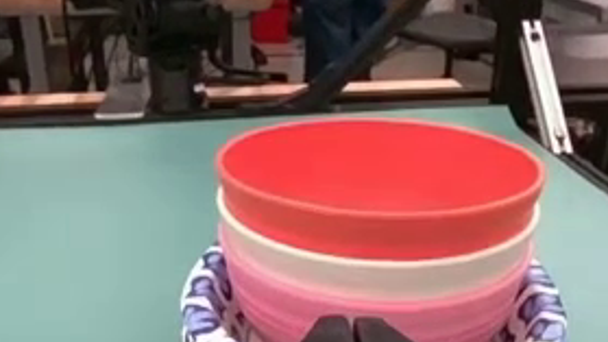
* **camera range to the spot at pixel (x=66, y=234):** 51.5 centimeters
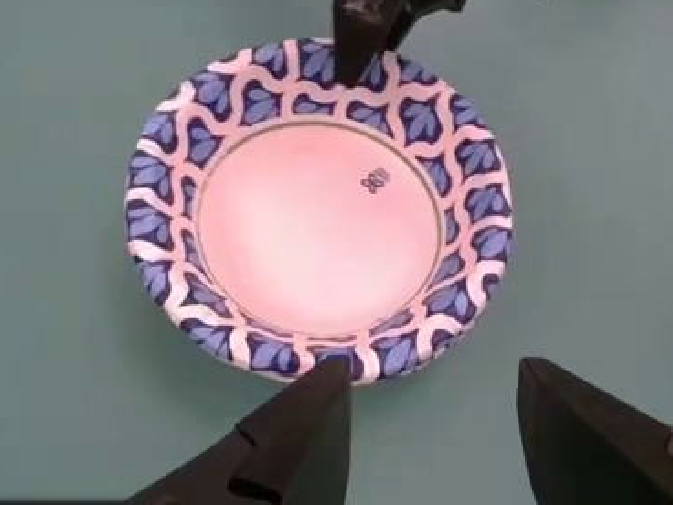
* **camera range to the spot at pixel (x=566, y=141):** 42.5 centimeters
